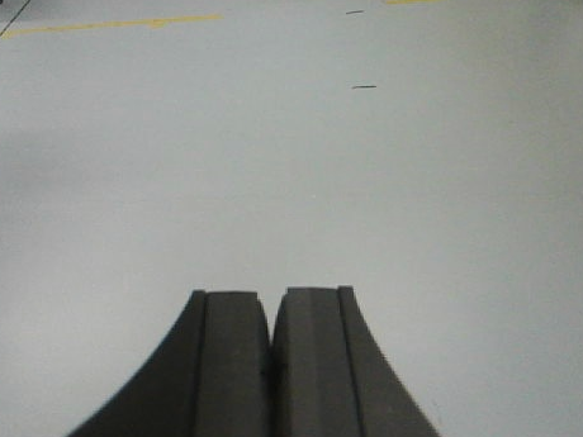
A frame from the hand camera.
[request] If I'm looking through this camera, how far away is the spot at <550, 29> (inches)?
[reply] 85.4 inches
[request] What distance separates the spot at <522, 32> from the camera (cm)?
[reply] 217.5 centimetres
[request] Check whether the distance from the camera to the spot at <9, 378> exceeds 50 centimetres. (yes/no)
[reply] yes
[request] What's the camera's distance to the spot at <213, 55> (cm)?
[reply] 218.8 centimetres
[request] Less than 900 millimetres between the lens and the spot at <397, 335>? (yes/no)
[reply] no
